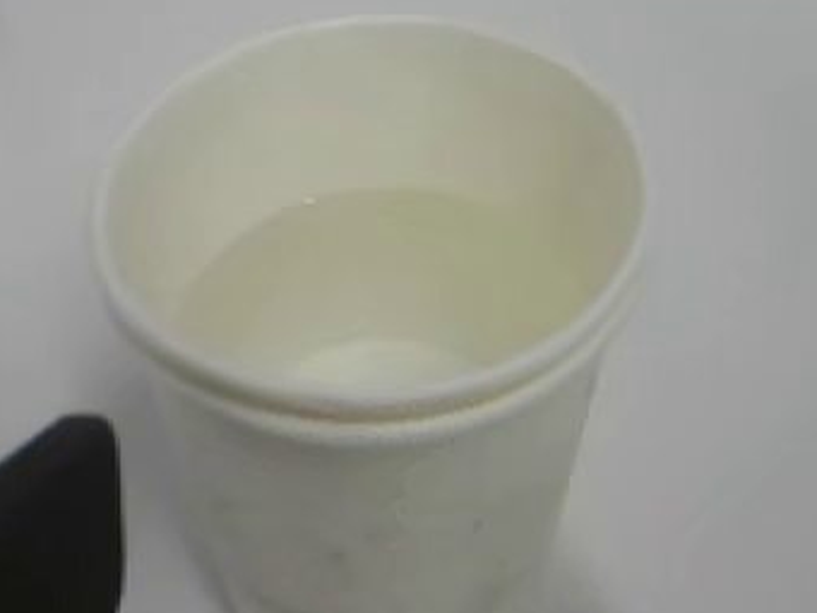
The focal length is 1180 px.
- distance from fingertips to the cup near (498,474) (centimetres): 2
